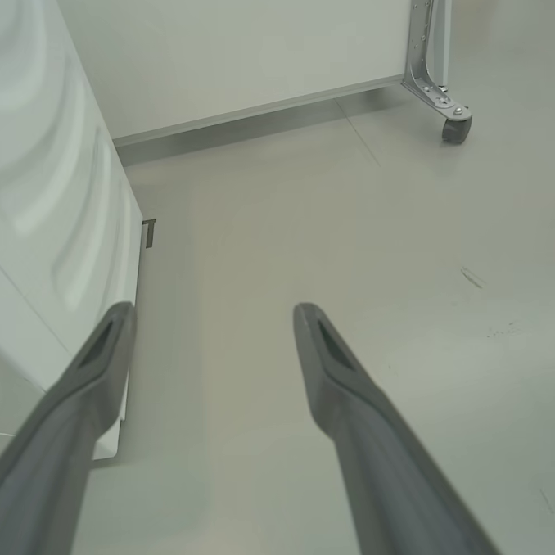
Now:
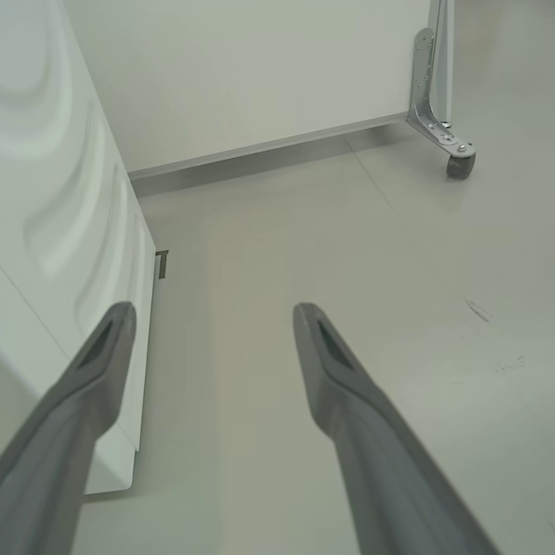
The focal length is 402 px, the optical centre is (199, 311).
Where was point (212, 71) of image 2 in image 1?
[200, 28]
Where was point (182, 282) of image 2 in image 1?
[169, 251]
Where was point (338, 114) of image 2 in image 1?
[332, 76]
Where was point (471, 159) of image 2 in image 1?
[467, 122]
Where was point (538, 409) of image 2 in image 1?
[528, 375]
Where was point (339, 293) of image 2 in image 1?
[330, 261]
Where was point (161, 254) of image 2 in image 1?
[148, 222]
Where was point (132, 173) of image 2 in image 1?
[117, 140]
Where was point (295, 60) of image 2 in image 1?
[287, 17]
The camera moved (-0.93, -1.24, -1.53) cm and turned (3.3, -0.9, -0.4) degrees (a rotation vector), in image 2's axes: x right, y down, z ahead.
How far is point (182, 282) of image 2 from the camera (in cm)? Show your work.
Same point in image 1: (169, 251)
Lens distortion: small
Without the rotation = (169, 251) rotated by (-3.3, 0.9, 0.4) degrees = (176, 274)
Disparity in y = 274 - 282 = -8 px, too small to triangulate
Estimated depth ≈ 78.6 cm
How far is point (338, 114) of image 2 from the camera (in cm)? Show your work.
Same point in image 1: (332, 76)
Lens distortion: small
Without the rotation = (332, 76) rotated by (-3.3, 0.9, 0.4) degrees = (336, 106)
Disparity in y = 106 - 114 = -8 px, too small to triangulate
Estimated depth ≈ 92.9 cm
